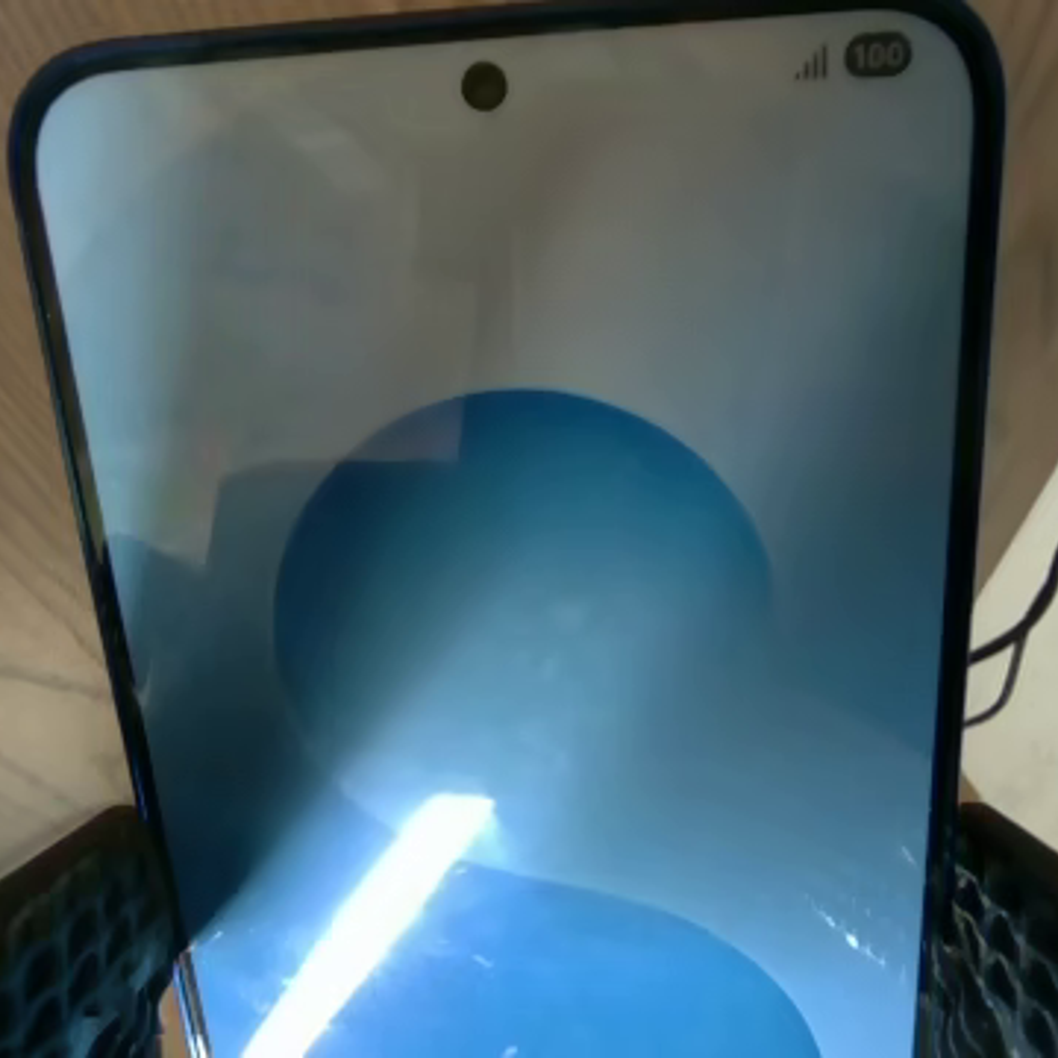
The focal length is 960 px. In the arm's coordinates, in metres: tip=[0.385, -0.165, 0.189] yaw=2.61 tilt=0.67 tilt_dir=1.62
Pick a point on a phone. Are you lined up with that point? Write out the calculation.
Phone: at (509, 280)
Spot straight below the gripper: (517, 868)
Offset right in the picture: about 0.012 m
Offset up in the picture: about 0.047 m
Picture right, in the arm's axes = (cos(yaw), sin(yaw)) = (cos(2.61), sin(2.61)) = (-0.862, 0.507)
Picture up, in the arm's axes = (-sin(yaw), cos(yaw)) = (-0.507, -0.862)
Move = offset right * picture right + offset up * picture up = 0.012 * (-0.862, 0.507) + 0.047 * (-0.507, -0.862) = (-0.034, -0.034) m
Target = tip + move = (0.385, -0.165) + (-0.034, -0.034) = (0.351, -0.199) m
Length of the move = sqrt((-0.034)^2 + (-0.034)^2) = 0.048 m
Lined up (within 0.02 m)? 0.048 >= 0.02, so no
